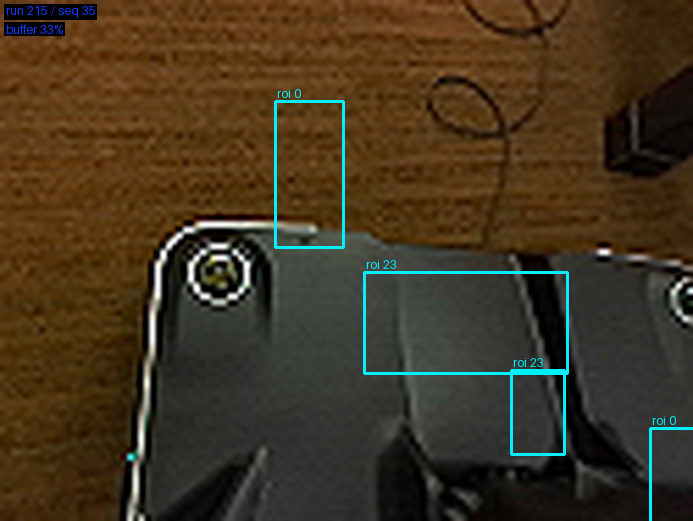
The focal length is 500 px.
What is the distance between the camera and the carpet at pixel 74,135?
652 millimetres.
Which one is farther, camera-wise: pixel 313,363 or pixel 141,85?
Pixel 141,85.
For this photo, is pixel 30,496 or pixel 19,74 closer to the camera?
Pixel 30,496.
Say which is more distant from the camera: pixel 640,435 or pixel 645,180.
Pixel 645,180.
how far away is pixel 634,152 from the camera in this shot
720 millimetres.
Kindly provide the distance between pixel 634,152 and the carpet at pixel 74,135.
767 millimetres.
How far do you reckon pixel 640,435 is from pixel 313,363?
358 millimetres.
